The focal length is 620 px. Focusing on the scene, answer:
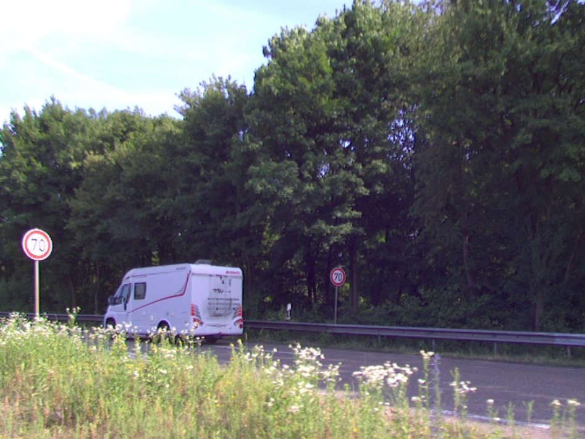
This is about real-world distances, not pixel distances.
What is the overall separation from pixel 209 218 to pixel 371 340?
1556 centimetres

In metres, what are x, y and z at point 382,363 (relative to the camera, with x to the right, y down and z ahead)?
(2.16, 3.37, 14.52)

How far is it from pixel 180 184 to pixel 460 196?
1425cm

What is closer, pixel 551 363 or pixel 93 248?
pixel 551 363

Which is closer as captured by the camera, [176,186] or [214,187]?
[214,187]

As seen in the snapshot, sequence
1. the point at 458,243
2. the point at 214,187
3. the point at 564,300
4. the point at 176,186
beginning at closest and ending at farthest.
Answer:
the point at 564,300 < the point at 458,243 < the point at 214,187 < the point at 176,186

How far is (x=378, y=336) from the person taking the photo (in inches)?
740

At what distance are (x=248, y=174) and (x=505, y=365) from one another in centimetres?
1600

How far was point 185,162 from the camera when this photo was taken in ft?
92.7

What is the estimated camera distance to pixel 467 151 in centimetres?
1833

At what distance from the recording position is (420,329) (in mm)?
20438

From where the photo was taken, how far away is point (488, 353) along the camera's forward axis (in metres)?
15.9

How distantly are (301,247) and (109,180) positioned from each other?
44.6 ft

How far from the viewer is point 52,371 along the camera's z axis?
29.7 feet

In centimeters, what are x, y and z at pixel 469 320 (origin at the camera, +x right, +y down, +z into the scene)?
(603, 331, 2032)

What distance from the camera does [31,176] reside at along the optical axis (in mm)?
40216

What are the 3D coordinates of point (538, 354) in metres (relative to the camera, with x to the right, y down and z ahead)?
(6.45, 3.42, 15.47)

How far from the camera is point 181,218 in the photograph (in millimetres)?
31759

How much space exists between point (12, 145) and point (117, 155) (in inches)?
433

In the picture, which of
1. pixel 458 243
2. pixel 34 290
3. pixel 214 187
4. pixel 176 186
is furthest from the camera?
pixel 34 290

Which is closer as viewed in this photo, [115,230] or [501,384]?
[501,384]

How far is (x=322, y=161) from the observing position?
78.4 ft

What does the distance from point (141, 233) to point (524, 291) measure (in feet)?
70.5
